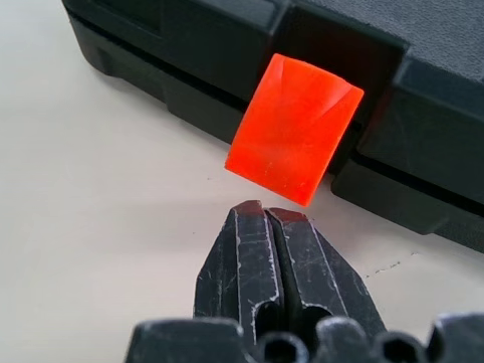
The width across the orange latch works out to 3 centimeters.
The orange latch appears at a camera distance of 11 centimeters.
